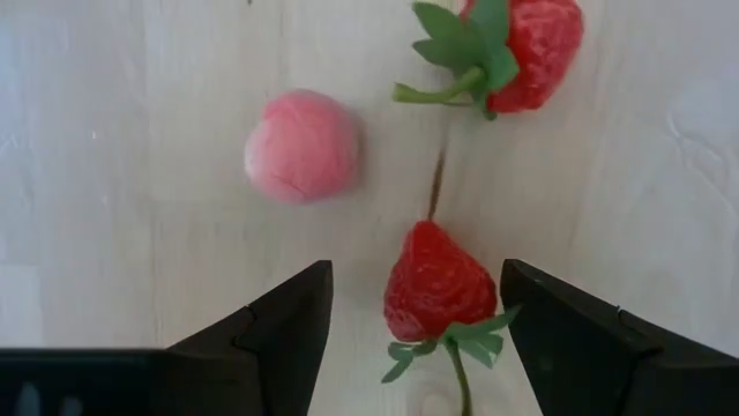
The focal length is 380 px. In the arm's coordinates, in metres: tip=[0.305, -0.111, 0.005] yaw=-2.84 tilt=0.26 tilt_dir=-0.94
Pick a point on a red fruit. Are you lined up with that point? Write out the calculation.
Red fruit: at (440, 294)
Where the gripper would land: (407, 276)
Offset right in the image ~ 0.007 m
Offset up in the image ~ 0.003 m
Image right, in the arm's axes = (cos(yaw), sin(yaw)) = (cos(-2.84), sin(-2.84)) = (-0.955, -0.297)
Image up, in the arm's axes = (-sin(yaw), cos(yaw)) = (0.297, -0.955)
Move = offset right * image right + offset up * image up = 0.007 * (-0.955, -0.297) + 0.003 * (0.297, -0.955) = (-0.006, -0.005) m
New position = tip + move = (0.305, -0.111) + (-0.006, -0.005) = (0.299, -0.116) m
Length of the move = sqrt((-0.006)**2 + (-0.005)**2) = 0.008 m
Lined up (within 0.02 m)? 0.008 < 0.02, so yes
